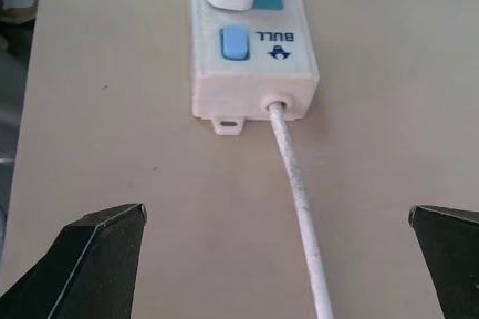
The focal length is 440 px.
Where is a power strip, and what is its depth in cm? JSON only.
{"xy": [253, 54], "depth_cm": 20.2}
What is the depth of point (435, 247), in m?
0.092
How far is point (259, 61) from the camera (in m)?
0.201
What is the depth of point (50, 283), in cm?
6.3
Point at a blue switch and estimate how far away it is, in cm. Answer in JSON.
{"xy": [233, 34], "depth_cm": 20.2}
